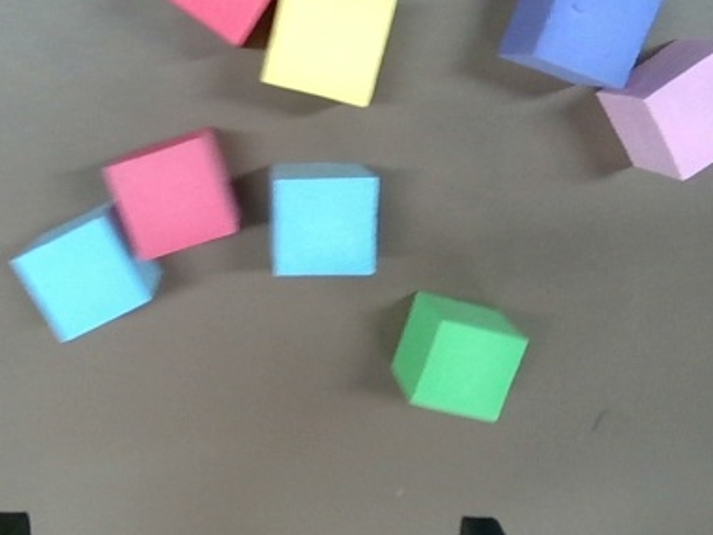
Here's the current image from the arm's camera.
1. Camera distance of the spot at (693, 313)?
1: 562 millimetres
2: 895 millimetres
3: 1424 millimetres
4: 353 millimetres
1
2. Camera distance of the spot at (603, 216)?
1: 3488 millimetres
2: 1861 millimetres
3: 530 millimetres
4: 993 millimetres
3
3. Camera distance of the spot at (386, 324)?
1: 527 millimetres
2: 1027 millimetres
1
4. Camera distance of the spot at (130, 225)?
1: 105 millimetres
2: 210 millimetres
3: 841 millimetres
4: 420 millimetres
4
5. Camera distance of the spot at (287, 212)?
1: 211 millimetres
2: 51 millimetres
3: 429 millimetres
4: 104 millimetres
3
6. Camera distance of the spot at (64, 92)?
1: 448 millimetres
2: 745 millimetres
1
